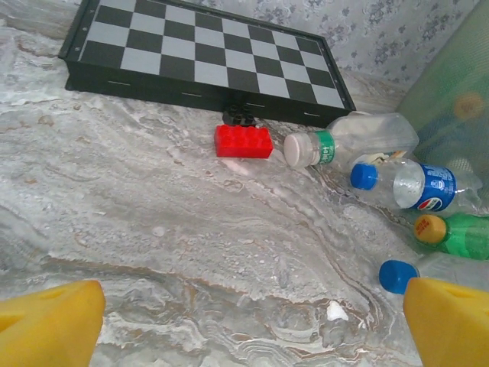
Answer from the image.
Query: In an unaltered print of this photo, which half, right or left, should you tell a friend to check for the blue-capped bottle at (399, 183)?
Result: right
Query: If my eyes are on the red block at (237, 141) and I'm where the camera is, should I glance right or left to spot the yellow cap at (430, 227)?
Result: right
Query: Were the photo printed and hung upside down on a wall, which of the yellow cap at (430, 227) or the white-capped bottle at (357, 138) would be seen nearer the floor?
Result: the white-capped bottle
